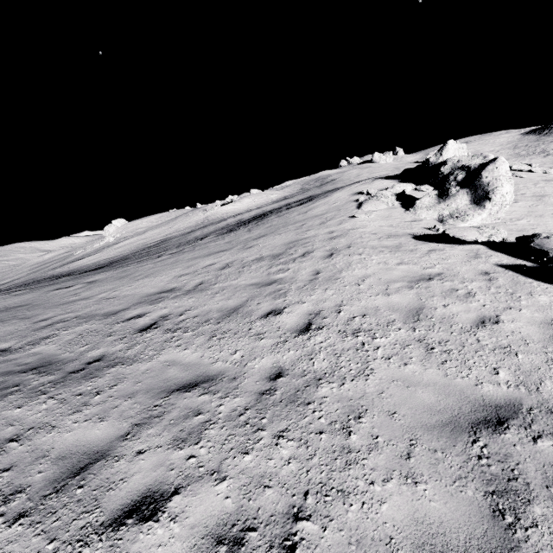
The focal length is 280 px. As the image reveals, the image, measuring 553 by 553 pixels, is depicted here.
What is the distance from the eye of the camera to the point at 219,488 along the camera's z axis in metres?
2.83

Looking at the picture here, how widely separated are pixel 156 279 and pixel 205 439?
29.4 ft

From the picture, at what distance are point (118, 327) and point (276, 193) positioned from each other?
46.9 m

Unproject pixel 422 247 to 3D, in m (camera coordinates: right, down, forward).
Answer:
(4.76, -0.95, 9.04)

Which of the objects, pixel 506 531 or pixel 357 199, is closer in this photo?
pixel 506 531

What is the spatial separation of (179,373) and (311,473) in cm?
298

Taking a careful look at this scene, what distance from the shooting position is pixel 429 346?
4.61 m

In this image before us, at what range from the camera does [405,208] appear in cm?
1370

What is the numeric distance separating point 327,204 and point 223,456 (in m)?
16.4

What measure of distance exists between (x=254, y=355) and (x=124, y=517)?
280 centimetres

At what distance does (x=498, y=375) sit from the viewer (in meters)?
3.85

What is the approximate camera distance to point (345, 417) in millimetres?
3508

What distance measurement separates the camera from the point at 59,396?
4.75 metres

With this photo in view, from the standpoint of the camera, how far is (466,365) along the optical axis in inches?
162

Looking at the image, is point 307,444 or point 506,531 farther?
point 307,444

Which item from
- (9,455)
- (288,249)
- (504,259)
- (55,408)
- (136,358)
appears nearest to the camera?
(9,455)

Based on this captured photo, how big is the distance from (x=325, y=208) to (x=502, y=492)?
1550cm

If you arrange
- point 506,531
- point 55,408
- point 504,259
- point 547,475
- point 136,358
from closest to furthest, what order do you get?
point 506,531, point 547,475, point 55,408, point 136,358, point 504,259

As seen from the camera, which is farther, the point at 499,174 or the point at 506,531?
the point at 499,174

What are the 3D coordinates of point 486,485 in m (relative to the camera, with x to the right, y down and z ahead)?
(1.94, 1.94, 2.56)

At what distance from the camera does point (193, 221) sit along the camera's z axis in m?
44.0

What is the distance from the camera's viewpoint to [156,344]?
614 centimetres

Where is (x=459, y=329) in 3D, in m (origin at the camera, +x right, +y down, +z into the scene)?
(3.25, 0.95, 4.92)
